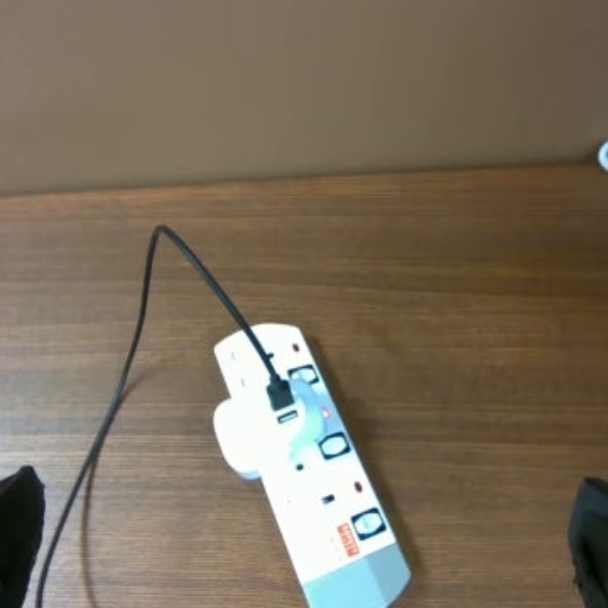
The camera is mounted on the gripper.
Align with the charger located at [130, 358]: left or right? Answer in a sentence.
To reach the charger located at [130, 358], the hand has to go left.
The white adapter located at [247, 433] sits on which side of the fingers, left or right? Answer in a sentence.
The white adapter located at [247, 433] is positioned to the gripper's left.
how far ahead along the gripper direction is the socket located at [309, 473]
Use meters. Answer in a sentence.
In the gripper's forward direction, the gap from the tips to the socket located at [309, 473] measures 0.207 meters.
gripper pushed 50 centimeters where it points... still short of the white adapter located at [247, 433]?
no
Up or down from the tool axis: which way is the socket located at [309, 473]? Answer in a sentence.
In the tool frame, pointing straight at the socket located at [309, 473] requires the gripper to move down.
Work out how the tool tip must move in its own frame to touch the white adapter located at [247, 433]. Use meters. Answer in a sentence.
Measured from the fingertips in the gripper's own frame, the white adapter located at [247, 433] lies 0.039 meters left, 0.144 meters down and 0.204 meters forward.
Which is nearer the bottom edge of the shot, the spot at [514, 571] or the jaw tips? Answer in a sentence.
The spot at [514, 571] is nearer the bottom of the shot than the jaw tips.
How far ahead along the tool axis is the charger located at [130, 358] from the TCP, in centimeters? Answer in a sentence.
For the fingertips to be even with the charger located at [130, 358], the arm must advance 30.1 centimeters.
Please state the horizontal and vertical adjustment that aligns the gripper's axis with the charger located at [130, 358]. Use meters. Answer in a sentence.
The sideways and vertical offset from the gripper's axis to the charger located at [130, 358] is 0.141 meters left and 0.148 meters down.
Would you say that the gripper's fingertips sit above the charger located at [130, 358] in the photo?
No.
